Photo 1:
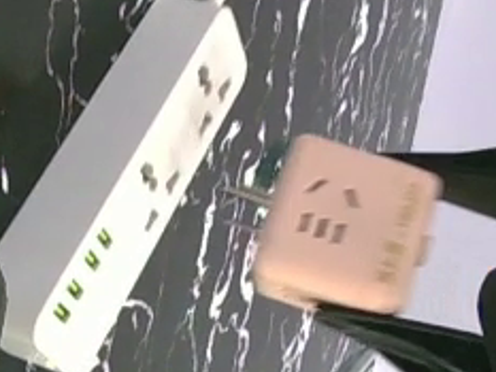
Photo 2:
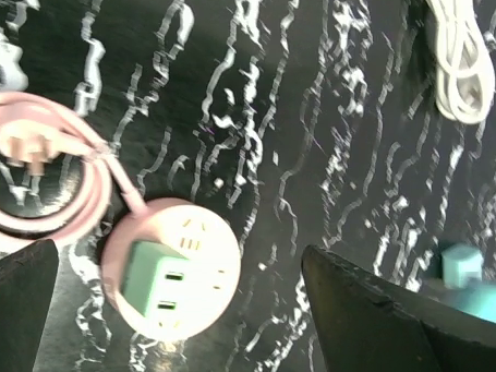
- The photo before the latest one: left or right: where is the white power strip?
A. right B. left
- B
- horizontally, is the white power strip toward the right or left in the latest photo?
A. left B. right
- B
